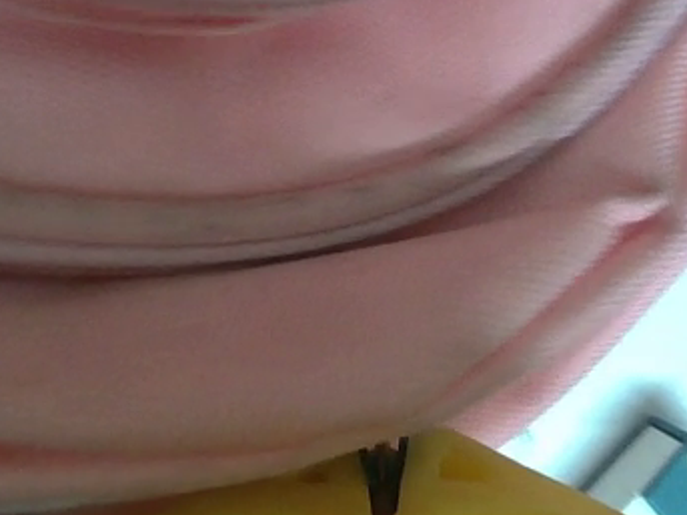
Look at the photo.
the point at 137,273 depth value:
9 cm
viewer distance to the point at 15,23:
8 cm
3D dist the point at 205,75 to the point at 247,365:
3 cm
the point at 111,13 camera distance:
8 cm
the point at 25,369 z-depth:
8 cm
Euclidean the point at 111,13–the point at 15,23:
1 cm
